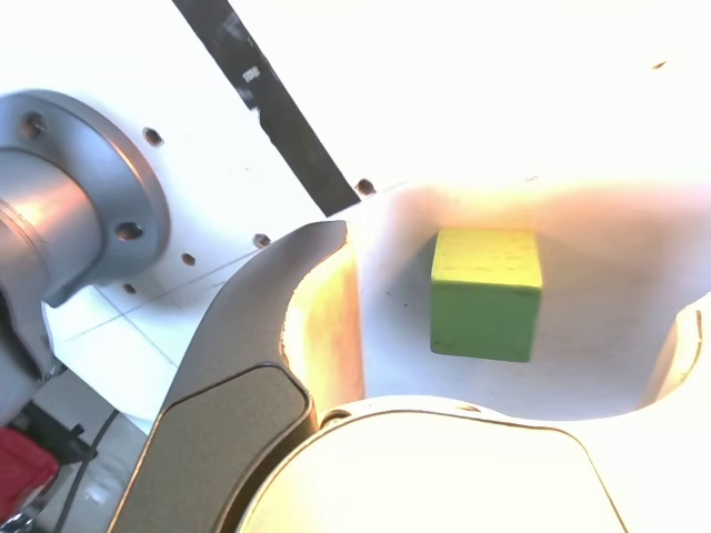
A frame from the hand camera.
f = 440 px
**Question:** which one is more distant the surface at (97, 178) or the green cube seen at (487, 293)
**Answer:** surface at (97, 178)

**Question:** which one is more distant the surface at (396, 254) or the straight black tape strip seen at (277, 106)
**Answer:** surface at (396, 254)

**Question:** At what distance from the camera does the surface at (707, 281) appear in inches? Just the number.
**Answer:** 7.0

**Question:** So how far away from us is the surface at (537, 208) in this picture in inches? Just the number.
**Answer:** 7.0

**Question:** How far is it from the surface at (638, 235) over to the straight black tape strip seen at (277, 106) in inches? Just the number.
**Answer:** 6.2

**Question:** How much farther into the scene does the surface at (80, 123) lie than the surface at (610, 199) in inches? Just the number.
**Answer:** 1.1

